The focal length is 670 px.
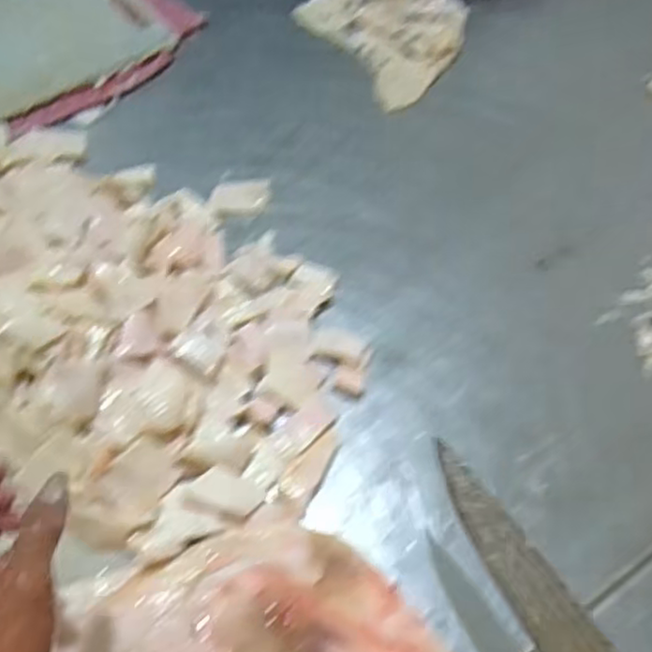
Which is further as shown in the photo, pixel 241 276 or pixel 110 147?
pixel 110 147

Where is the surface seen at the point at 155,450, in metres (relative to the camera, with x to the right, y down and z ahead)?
(-0.131, 0.095, 0.494)

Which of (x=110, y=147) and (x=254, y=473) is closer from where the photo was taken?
(x=254, y=473)

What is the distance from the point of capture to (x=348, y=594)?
476mm

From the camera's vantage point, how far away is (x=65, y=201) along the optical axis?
0.618 metres

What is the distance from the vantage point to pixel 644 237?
2.290 ft

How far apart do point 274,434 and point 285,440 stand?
0.011 m

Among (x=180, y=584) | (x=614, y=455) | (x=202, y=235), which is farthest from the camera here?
(x=202, y=235)

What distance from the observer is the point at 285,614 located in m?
0.458

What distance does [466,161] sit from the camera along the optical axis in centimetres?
74.4

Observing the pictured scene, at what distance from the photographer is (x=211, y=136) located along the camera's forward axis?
0.749 meters

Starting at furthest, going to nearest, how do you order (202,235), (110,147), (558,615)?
(110,147)
(202,235)
(558,615)

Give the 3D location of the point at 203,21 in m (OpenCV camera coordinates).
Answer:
(-0.152, -0.370, 0.832)

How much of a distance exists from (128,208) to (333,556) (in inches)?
14.39

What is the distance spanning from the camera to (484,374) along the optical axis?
0.608 m

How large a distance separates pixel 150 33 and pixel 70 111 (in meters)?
0.153

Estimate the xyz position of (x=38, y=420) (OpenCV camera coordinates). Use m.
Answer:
(-0.215, 0.070, 0.477)

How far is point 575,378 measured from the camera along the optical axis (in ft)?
2.010

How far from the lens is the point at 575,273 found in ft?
2.196

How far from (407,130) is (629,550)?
1.548ft

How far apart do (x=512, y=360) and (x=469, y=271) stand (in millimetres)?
100

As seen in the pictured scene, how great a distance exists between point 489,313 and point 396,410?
13.6 centimetres

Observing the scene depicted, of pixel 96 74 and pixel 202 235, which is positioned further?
pixel 96 74
